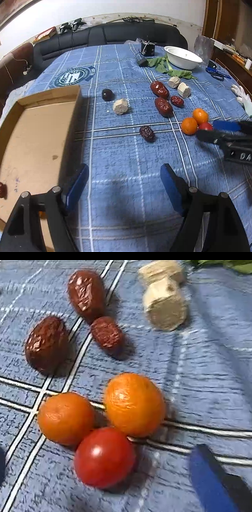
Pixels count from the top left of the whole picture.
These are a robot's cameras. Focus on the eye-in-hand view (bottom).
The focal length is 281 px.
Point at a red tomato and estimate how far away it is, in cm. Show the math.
Location: (105, 457)
Opposite edges: (82, 441), (127, 478)
Size in pixels = sqrt((127 - 82)^2 + (478 - 441)^2) = 58 px
Physical size: about 2.8 cm
Distance from the camera = focal length * physical size / size in pixels = 281 * 2.8 / 58 = 13.6 cm
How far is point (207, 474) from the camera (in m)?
0.090
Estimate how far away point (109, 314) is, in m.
0.213
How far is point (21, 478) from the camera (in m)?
0.149
